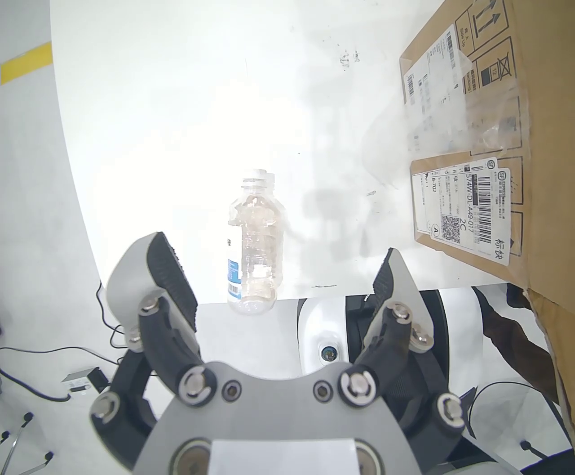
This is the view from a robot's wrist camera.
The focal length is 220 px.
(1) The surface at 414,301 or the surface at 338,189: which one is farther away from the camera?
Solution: The surface at 338,189
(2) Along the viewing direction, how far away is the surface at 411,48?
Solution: 0.233 m
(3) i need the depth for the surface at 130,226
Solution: 0.322 m
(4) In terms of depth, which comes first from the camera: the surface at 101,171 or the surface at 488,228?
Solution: The surface at 488,228
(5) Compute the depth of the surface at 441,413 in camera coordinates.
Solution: 0.059 m
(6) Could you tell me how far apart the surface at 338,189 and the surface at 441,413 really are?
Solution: 0.261 m
